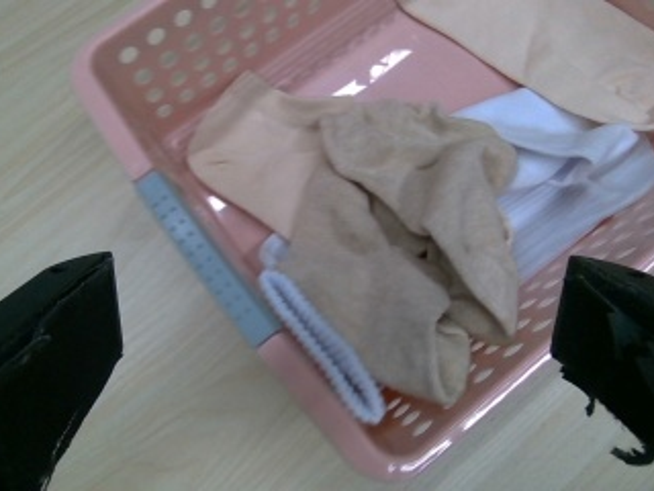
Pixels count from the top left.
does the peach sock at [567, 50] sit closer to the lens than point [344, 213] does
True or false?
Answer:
false
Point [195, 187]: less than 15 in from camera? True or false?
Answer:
true
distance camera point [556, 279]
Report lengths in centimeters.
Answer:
roughly 21.3 cm
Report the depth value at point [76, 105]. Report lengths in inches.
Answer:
roughly 10.4 in
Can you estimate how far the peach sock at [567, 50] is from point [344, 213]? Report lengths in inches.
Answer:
roughly 6.9 in
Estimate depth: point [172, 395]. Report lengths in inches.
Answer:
roughly 9.1 in
